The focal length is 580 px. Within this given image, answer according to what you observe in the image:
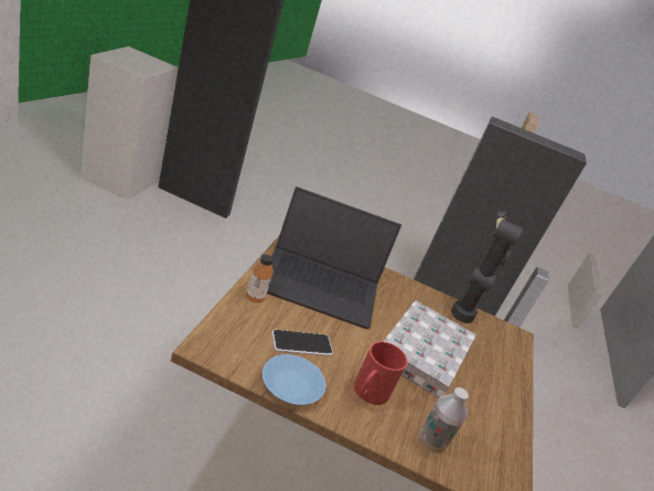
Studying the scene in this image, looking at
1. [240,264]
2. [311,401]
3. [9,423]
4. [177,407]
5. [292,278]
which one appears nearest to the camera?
[311,401]

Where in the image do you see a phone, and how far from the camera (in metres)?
(301, 343), 1.392 metres

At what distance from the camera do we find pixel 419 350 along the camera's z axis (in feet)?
4.737

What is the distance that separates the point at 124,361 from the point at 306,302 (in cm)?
87.0

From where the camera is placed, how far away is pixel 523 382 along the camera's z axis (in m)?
1.545

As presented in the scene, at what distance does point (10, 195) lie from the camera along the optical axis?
8.580 feet

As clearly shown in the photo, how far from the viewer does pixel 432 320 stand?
156.8 centimetres

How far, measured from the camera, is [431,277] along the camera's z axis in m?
2.668

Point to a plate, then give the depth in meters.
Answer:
[293, 380], 1.291 meters

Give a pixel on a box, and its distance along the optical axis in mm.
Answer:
[430, 348], 1465 mm

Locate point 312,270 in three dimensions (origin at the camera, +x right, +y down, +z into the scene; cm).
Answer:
(-4.1, 7.3, 165.3)

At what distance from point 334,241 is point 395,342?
37.3cm

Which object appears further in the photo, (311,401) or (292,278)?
(292,278)

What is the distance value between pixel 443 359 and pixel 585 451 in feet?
4.346

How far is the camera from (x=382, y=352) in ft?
4.394

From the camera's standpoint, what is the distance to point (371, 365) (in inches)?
50.04

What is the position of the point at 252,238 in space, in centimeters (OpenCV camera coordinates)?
(-37.8, -3.3, 292.5)

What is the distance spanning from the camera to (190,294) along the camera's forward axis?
2.434 meters

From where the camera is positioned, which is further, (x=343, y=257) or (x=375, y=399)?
(x=343, y=257)

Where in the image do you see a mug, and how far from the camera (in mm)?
(379, 377), 1267 mm

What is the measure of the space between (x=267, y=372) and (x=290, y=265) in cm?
43.6
